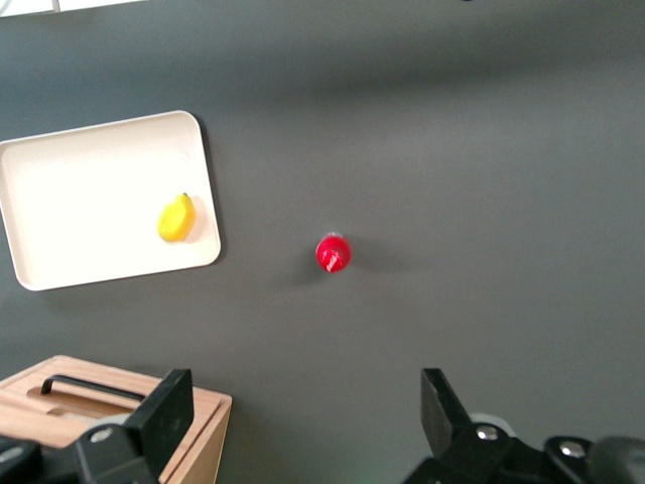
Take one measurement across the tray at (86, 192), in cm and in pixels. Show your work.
Real size ≈ 27.0 cm
Opposite edges: (93, 126), (119, 277)
Apparent size = √((119 − 93)² + (277 − 126)²) = 153 px
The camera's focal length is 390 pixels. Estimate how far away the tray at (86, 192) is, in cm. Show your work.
Depth = focal length × real size ÷ apparent size = 390 × 27.0 ÷ 153 = 68.8 cm
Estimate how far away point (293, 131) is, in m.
0.667
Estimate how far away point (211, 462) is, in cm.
63.9
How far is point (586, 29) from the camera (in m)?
0.642
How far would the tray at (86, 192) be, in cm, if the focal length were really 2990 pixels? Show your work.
Depth = focal length × real size ÷ apparent size = 2990 × 27.0 ÷ 153 = 527.6 cm
